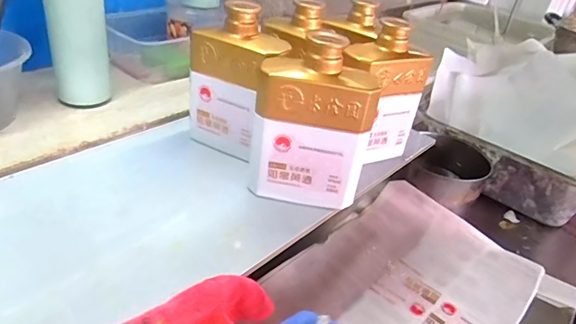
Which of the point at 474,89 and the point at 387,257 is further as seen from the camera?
the point at 474,89

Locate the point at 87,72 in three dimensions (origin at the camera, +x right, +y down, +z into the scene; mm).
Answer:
(-243, -108, 527)

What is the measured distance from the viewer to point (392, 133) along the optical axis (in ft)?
1.72

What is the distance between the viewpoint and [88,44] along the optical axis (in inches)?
20.21

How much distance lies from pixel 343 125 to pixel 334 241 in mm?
235

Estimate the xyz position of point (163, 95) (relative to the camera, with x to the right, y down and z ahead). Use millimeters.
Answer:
(-171, -92, 597)

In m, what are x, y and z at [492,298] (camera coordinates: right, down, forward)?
(0.250, 0.166, 0.530)

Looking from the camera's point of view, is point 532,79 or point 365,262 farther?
point 532,79

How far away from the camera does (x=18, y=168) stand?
42.7 cm

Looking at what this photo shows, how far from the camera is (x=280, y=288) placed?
1.638 ft

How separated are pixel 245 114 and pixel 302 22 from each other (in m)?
0.13

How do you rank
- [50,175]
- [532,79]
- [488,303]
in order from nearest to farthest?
[50,175] → [488,303] → [532,79]

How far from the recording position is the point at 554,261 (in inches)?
23.64

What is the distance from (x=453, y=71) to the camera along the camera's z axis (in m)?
0.85

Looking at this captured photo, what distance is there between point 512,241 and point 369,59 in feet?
1.20

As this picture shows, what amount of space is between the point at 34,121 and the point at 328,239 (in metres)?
0.39

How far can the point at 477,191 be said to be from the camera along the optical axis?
0.63 m

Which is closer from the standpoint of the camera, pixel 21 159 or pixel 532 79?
pixel 21 159

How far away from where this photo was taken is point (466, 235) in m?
0.61

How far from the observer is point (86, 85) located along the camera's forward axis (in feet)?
1.75

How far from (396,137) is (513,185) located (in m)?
0.26

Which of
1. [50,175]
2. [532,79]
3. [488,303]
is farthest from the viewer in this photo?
[532,79]

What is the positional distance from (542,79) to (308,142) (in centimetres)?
60.5
